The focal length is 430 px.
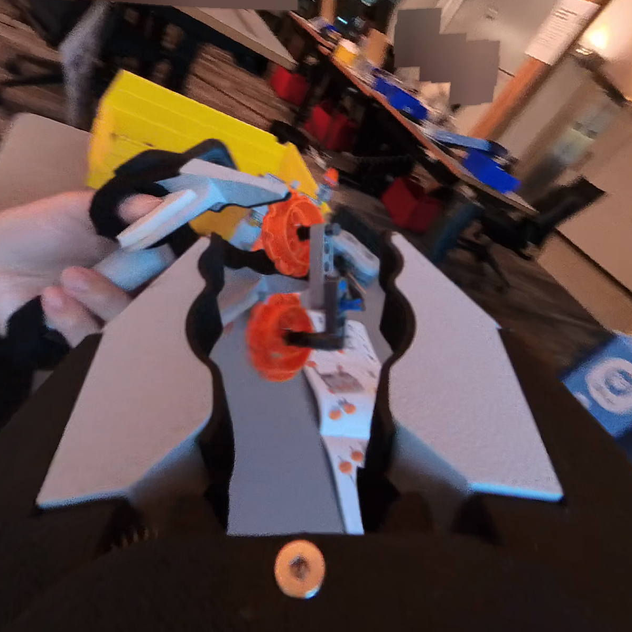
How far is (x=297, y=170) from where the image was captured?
2.191 feet

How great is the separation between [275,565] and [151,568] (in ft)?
0.05

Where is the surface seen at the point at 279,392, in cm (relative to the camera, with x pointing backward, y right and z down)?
(-43.9, -3.6, 7.4)

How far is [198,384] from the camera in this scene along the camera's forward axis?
81 millimetres

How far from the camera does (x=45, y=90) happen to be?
200.6cm

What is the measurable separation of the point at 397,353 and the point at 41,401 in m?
0.07

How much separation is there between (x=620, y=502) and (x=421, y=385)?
3.2cm

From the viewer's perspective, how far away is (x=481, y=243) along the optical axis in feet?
11.41

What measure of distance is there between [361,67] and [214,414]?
3.87 metres

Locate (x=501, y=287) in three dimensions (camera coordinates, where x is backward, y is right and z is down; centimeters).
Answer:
(-351.7, 153.8, -26.0)

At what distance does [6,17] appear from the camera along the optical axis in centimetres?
233.8

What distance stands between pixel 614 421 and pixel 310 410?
0.877 feet

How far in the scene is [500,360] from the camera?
0.283ft

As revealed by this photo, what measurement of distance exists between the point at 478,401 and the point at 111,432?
2.48 inches

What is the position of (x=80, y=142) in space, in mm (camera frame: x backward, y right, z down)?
(-561, -324, -242)

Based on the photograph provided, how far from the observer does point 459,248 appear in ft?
11.81

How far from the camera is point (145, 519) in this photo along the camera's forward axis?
0.223 ft

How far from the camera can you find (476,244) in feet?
10.85
